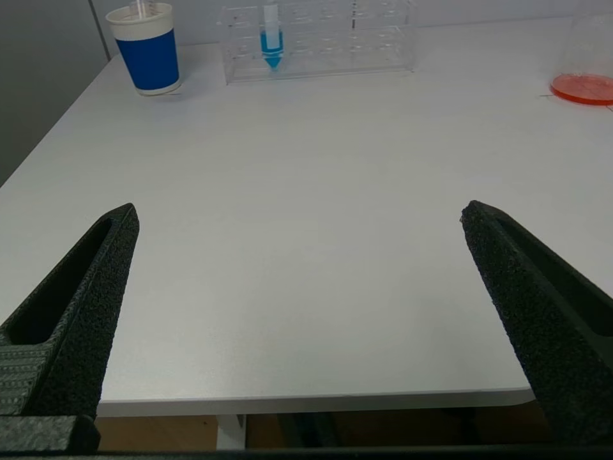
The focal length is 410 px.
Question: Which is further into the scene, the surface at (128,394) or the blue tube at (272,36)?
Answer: It's the blue tube at (272,36).

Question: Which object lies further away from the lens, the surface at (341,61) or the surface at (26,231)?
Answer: The surface at (341,61) is deeper.

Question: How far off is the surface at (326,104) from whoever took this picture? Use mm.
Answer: The camera is 466 mm from the surface at (326,104).

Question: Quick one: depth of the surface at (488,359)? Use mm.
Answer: Maybe 231 mm.

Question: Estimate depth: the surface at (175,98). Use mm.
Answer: The camera is 500 mm from the surface at (175,98).

